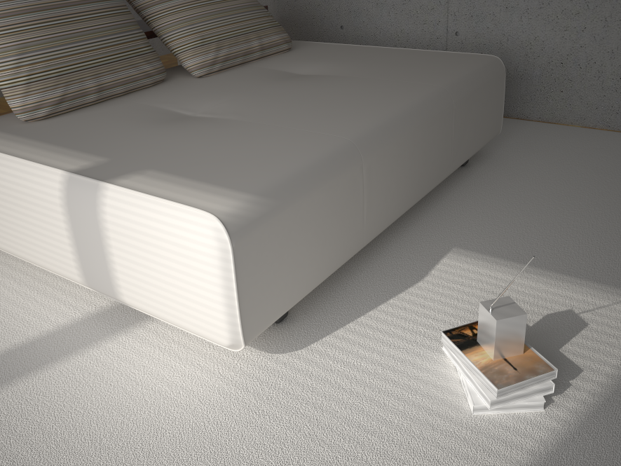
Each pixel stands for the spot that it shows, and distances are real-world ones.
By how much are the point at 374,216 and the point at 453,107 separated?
0.73m

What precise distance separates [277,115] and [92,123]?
73cm

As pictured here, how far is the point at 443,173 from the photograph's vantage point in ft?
8.90

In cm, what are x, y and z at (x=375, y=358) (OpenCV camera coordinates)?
(19, 37, 187)

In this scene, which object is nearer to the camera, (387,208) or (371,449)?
(371,449)

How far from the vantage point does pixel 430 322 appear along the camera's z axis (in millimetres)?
2012

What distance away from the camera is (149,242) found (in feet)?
5.81

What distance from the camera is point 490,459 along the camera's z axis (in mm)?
1525

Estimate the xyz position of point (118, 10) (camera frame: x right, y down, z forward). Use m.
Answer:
(-0.88, -1.02, 2.78)

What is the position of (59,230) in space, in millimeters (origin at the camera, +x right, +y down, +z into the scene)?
(-823, -10, 2043)

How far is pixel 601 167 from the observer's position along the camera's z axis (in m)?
3.06

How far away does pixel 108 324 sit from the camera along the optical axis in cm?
210

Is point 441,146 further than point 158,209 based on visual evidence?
Yes

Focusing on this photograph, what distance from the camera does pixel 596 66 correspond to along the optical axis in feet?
11.3

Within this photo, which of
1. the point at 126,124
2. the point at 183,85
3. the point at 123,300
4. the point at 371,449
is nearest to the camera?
the point at 371,449

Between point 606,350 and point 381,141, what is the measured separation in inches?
38.2

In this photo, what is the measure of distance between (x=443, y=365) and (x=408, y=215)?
99 centimetres

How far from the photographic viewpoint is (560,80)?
3583mm

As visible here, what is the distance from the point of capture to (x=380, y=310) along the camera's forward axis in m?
2.09

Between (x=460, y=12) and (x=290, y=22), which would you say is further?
(x=290, y=22)

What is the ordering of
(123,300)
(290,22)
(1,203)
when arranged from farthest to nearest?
(290,22), (1,203), (123,300)

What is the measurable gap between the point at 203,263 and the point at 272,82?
143cm

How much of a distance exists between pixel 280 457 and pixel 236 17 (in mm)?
2355
